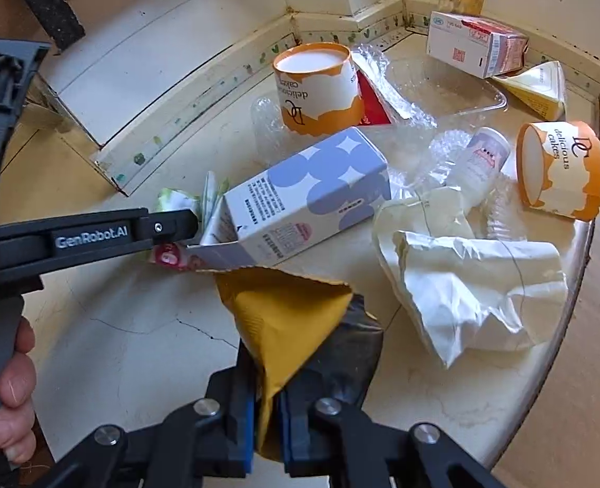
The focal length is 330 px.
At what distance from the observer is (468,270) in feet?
0.415

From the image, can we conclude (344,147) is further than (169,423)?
Yes

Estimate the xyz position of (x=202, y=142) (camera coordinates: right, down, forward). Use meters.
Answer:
(-0.085, -0.092, 0.267)

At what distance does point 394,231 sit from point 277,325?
0.089 m

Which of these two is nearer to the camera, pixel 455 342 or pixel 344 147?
pixel 455 342

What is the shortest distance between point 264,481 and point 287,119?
0.208 meters

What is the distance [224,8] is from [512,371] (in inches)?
14.47

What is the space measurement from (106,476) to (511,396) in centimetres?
16.1

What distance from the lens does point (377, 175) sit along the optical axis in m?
0.156

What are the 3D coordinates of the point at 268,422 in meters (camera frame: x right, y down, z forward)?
(-0.008, 0.051, 0.081)

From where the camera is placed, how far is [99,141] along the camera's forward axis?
0.774 ft

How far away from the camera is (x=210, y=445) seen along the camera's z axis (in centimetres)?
6.6

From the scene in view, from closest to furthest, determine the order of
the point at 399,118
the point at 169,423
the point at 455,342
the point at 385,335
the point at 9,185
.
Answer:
1. the point at 169,423
2. the point at 455,342
3. the point at 385,335
4. the point at 399,118
5. the point at 9,185

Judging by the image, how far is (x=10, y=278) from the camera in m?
0.069

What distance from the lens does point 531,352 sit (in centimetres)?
12.3

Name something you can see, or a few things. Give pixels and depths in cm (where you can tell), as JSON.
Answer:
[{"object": "crumpled yellow wrapper", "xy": [288, 317], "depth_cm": 9.5}, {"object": "blue-and-white carton", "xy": [305, 202], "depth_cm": 15.3}, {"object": "small bottle", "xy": [482, 155], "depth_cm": 15.2}, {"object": "red-and-white carton", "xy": [474, 41], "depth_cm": 16.8}, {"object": "clear plastic tray", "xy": [438, 86]}, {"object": "upright orange cake cup", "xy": [316, 90], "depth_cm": 17.1}]

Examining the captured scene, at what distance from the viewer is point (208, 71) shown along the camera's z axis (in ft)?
0.892

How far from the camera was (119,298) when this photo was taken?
0.649 ft
